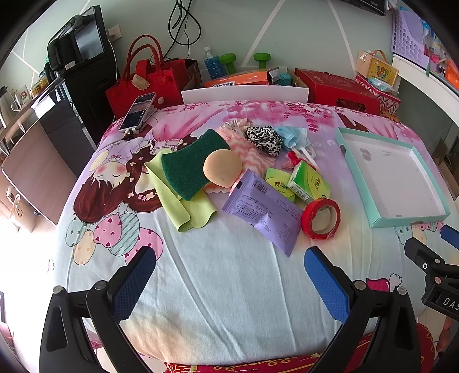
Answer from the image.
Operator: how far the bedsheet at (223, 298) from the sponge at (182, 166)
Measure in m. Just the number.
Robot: 0.18
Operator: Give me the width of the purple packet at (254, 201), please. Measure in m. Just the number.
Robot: 0.05
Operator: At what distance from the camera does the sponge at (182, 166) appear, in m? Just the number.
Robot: 0.23
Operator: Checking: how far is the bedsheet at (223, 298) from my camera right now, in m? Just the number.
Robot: 0.18
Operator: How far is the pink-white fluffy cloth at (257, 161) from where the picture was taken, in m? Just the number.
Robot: 0.26
